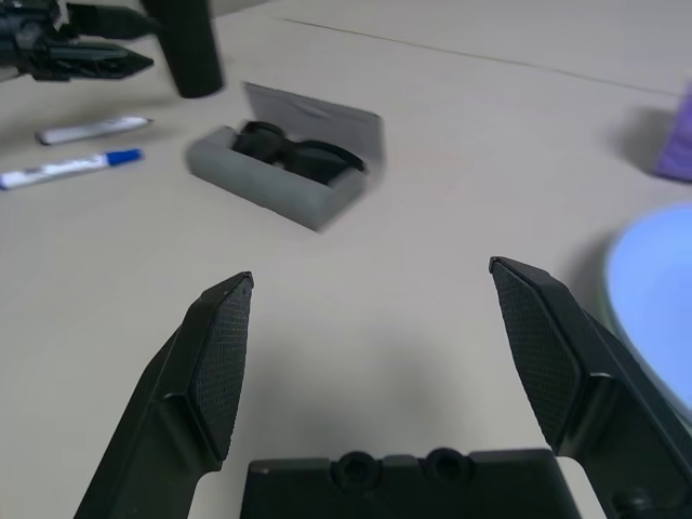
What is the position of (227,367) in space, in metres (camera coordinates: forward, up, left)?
(0.102, -0.026, 0.027)

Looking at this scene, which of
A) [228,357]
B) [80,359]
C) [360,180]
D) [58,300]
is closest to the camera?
[228,357]

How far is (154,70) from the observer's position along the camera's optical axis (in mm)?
493

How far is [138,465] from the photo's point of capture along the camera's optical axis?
70 mm

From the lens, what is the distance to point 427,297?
238 mm

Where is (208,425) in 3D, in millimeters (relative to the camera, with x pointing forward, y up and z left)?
(86, -34, 27)

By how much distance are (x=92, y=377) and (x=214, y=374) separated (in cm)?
15.4

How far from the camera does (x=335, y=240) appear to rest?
271 millimetres

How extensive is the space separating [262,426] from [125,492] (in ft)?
0.421

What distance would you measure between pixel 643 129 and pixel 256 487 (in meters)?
0.429

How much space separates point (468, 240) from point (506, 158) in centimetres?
10.6

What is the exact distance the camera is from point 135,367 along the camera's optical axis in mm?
212

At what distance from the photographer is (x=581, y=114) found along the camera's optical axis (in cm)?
38.3

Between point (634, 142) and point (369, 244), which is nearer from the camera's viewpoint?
point (369, 244)

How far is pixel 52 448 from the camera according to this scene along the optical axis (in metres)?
0.185

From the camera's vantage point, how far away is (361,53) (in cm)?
49.5

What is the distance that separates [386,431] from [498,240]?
0.144 m

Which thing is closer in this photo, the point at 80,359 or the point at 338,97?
the point at 80,359

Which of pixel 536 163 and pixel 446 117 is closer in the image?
pixel 536 163

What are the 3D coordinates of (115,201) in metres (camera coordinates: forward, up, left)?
(0.314, 0.043, 0.169)

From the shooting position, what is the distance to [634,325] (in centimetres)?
19.8

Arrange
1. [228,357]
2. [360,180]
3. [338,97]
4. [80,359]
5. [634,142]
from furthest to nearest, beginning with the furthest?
[338,97], [634,142], [360,180], [80,359], [228,357]

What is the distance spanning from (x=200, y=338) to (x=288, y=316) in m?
0.139
